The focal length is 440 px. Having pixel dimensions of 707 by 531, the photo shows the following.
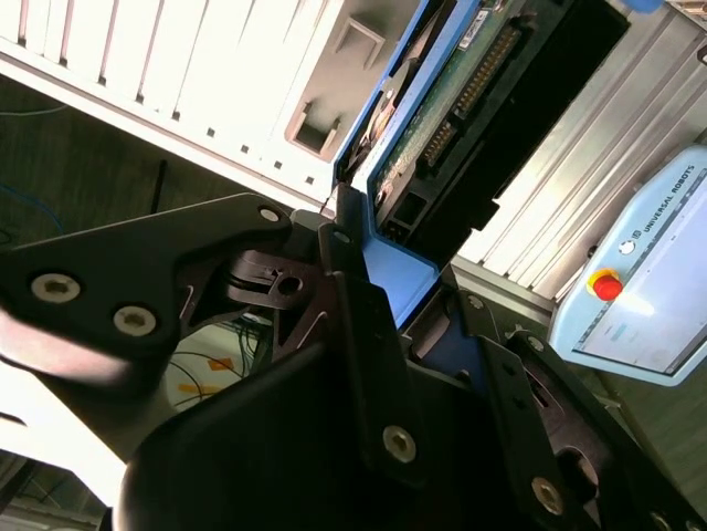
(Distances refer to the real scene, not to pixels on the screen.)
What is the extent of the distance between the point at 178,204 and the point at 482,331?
1442mm

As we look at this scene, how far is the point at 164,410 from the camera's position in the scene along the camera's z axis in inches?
2.72

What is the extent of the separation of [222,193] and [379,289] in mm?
1376

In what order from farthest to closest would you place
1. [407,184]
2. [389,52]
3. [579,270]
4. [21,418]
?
[579,270]
[389,52]
[407,184]
[21,418]

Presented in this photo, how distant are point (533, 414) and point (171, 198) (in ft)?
4.83

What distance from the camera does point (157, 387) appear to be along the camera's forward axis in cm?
7.0

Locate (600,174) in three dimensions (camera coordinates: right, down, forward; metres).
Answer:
(0.281, -0.101, 0.490)

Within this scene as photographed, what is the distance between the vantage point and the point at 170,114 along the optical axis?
469 millimetres

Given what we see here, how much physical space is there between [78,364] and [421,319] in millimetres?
97

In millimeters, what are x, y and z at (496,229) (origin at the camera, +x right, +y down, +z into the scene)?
(175, -41, 529)

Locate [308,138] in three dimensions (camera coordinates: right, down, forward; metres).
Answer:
(-0.045, -0.128, 0.450)

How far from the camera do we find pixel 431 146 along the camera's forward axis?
0.12 metres

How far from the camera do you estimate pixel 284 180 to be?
50.5cm

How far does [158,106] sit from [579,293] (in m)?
0.53

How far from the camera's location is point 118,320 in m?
0.07

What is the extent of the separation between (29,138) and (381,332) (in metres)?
1.63

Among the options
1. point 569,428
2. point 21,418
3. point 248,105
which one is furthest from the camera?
point 248,105

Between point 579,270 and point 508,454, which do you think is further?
point 579,270

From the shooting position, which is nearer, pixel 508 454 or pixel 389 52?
pixel 508 454

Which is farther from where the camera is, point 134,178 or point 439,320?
point 134,178

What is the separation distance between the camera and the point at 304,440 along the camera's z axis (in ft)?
0.22

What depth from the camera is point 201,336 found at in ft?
4.96

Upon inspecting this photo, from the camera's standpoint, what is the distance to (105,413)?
2.57 inches
